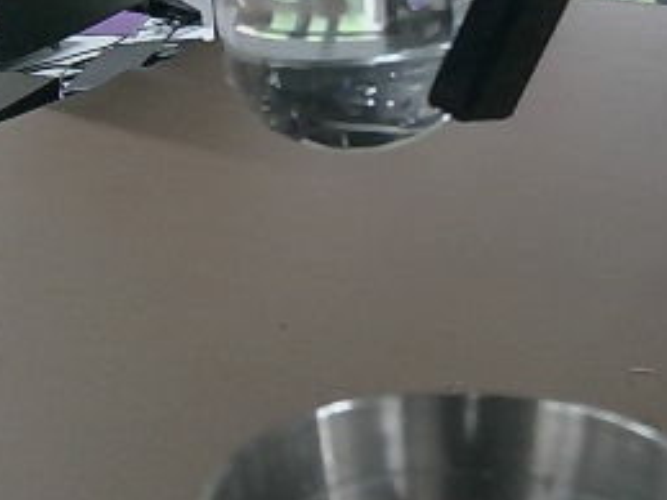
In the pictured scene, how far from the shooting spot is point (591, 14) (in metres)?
1.193

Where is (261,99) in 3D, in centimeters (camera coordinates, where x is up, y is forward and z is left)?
(2.4, 19.5, 1.2)

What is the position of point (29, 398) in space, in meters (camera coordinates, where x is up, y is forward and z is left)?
(-0.065, 0.531, 0.134)

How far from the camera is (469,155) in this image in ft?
2.674

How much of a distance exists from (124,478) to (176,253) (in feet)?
0.696

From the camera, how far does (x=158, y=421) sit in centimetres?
51.4

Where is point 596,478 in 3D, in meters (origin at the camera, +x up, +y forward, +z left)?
(-0.043, 0.223, -0.049)

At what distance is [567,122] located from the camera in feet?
2.906

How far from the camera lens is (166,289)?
2.064 feet

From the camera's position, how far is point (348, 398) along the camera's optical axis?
0.537m

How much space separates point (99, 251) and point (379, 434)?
0.456m

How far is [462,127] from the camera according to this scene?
0.872 metres

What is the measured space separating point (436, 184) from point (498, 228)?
0.078 meters

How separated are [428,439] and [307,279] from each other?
0.401 metres

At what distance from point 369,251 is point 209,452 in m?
0.211

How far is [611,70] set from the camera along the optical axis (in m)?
1.009

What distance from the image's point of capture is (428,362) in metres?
0.559

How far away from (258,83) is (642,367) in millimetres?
405
